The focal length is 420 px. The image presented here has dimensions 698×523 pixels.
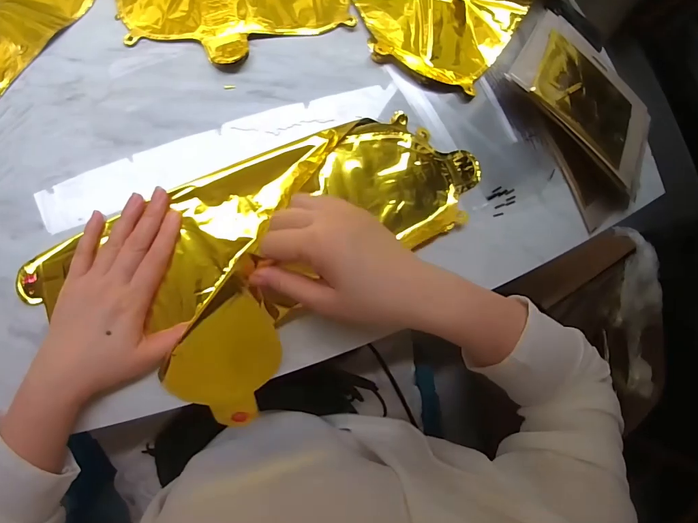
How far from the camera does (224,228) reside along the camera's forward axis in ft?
1.130

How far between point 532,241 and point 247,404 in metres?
0.334

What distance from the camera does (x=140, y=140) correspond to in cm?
34.1

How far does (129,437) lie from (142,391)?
235 millimetres

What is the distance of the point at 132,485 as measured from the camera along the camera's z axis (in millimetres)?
452

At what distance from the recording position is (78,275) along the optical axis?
295 mm

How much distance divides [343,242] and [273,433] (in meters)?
0.248

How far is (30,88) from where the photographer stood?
312 millimetres

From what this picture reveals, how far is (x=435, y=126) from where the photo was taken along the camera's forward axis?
0.411 m

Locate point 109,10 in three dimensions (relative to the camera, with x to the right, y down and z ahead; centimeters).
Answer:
(-24.2, -27.7, 33.9)

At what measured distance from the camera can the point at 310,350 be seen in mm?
356

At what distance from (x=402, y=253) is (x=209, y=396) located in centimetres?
20.0

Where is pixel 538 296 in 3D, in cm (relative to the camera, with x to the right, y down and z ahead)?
(39.0, 7.1, 79.2)

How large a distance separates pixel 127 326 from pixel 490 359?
287 mm

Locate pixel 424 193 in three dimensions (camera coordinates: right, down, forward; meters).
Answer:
(0.075, -0.064, 0.400)

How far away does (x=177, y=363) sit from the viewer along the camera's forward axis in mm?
312

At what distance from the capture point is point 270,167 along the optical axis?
0.363 metres
